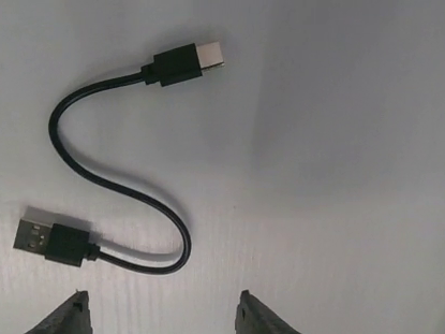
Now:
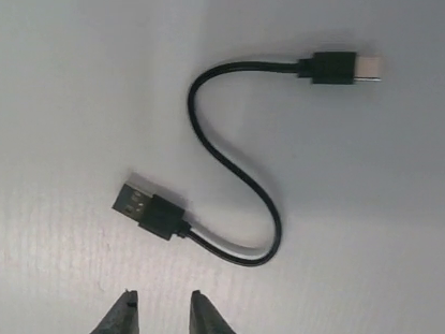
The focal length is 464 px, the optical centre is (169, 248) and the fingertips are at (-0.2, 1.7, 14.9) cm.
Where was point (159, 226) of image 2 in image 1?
[67, 254]
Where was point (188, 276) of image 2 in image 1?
[102, 292]
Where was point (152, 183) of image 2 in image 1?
[49, 212]
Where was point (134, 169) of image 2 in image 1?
[28, 202]
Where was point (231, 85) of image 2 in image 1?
[88, 107]
